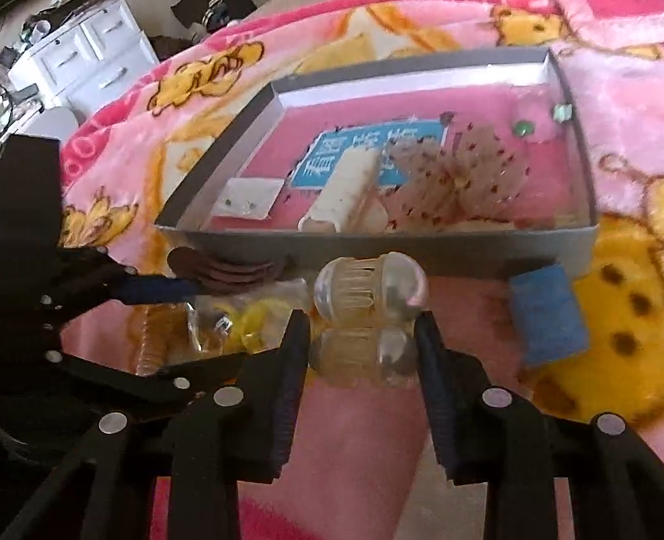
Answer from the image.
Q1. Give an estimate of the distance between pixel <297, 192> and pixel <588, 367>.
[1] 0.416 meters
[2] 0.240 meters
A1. 2

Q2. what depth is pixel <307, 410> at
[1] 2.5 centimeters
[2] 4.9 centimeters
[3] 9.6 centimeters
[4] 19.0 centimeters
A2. 4

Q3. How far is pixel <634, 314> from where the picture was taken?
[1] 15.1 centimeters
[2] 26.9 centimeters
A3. 1

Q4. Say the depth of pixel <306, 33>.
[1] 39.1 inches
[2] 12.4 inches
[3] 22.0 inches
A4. 3

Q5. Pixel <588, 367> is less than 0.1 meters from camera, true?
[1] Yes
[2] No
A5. 2

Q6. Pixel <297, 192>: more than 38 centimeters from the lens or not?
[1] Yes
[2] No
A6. 2

